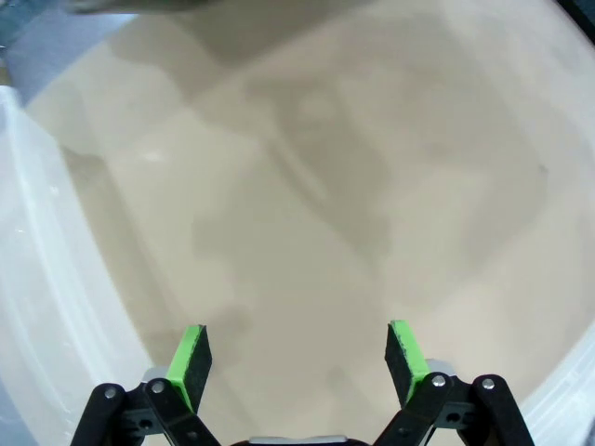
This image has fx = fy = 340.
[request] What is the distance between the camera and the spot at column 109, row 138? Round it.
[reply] 28 cm
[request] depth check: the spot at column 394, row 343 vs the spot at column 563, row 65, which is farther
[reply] The spot at column 563, row 65
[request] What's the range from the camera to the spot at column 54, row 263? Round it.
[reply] 27 cm
